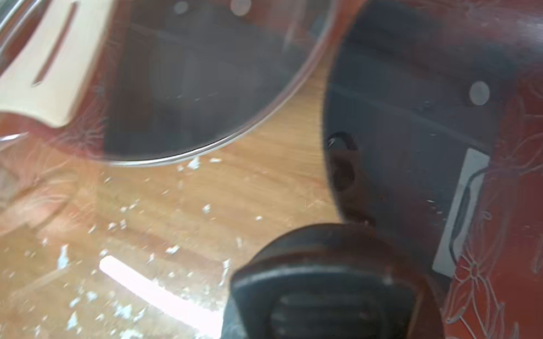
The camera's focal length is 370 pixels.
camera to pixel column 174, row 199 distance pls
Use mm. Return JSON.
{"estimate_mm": 373}
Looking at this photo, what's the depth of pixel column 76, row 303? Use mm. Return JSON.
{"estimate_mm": 370}
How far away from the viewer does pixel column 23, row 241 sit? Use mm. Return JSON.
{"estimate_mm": 394}
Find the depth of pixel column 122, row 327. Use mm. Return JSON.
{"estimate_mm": 358}
